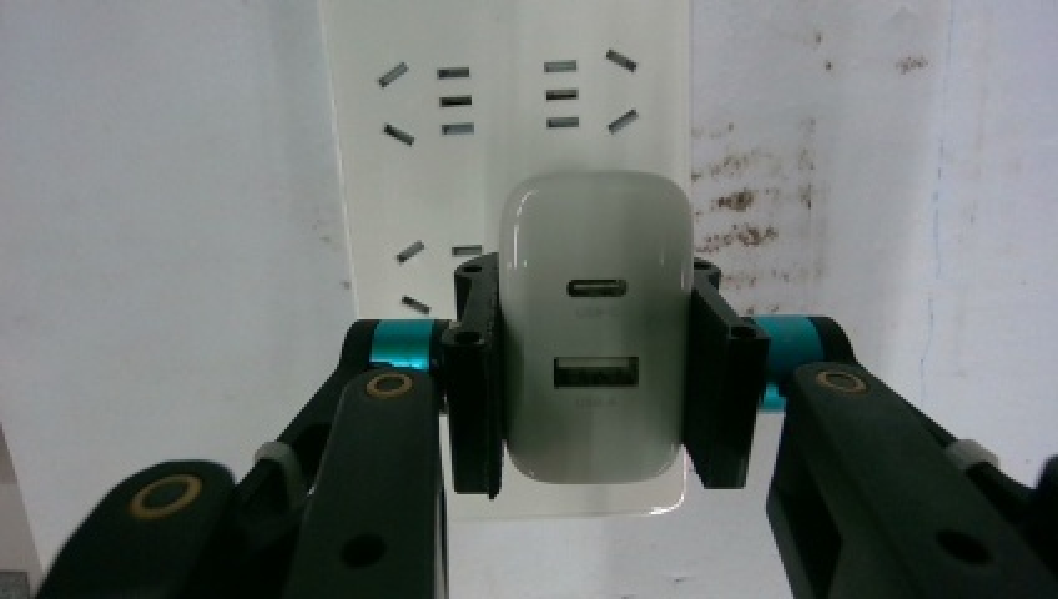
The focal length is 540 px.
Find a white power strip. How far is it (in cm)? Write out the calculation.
Pixel: (497, 93)
Edges: (343, 159), (687, 159)
Span in pixels = 687 - 343 = 344 px
Real span: about 8.3 cm
Depth = focal length * real span / span in pixels = 540 * 8.3 / 344 = 13.0 cm
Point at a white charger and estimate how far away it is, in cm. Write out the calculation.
Pixel: (597, 250)
Edges: (596, 173), (596, 482)
Span in pixels = 482 - 173 = 309 px
Real span: about 5.4 cm
Depth = focal length * real span / span in pixels = 540 * 5.4 / 309 = 9.4 cm
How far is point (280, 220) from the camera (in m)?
0.163
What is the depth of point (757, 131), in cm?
15.6
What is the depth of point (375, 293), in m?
0.138
